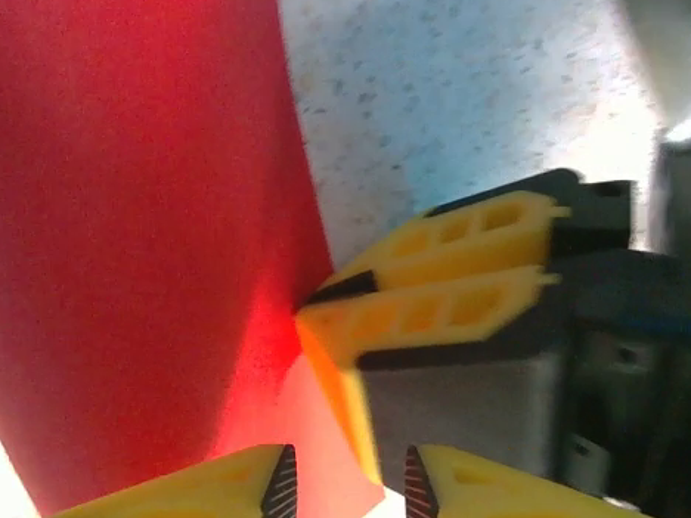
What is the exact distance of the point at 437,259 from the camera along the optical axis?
12.7cm

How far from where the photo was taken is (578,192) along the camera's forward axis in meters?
0.124

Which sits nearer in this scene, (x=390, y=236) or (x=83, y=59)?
(x=83, y=59)

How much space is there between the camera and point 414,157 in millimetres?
156

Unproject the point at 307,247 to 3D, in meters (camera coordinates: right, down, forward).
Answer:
(-0.009, -0.003, 0.141)

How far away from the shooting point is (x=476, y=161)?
17.3 centimetres

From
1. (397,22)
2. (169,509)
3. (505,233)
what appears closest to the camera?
(169,509)

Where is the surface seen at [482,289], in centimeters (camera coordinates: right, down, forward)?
(2.6, 0.6, 10.9)

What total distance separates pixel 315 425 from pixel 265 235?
0.058 metres

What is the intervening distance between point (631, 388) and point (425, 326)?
0.037 metres

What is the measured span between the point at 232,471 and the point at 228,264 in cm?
5.8

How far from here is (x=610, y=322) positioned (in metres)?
0.087

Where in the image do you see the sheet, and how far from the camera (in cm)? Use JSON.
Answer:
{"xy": [93, 173], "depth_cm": 10.5}

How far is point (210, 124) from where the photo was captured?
117mm

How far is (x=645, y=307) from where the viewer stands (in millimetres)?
88

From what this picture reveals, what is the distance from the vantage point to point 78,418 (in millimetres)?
115

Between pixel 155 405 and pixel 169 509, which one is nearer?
pixel 169 509
